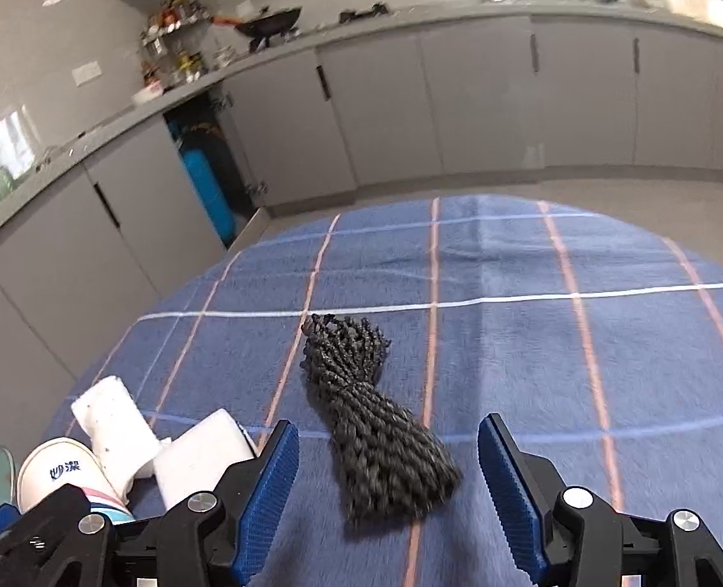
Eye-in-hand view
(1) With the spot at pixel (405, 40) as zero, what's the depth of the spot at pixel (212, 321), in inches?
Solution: -38.0 in.
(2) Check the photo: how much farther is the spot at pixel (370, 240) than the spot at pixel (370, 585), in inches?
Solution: 7.2 in.
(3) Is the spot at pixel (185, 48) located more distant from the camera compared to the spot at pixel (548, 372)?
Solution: Yes.
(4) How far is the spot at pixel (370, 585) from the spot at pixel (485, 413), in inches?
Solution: 3.8 in.
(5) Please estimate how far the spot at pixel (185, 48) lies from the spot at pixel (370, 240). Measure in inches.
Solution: 89.8 in.
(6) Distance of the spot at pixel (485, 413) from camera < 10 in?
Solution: Yes.
